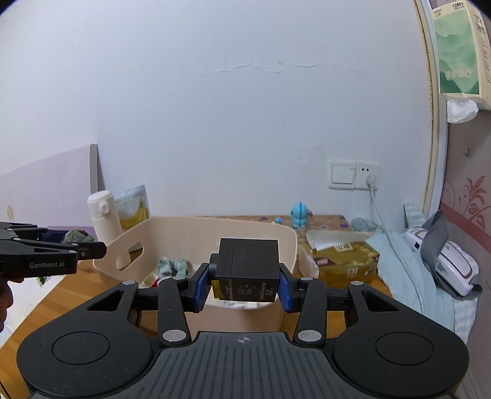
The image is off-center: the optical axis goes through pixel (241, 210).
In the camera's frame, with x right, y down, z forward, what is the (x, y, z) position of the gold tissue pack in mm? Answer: (170, 76, 356)
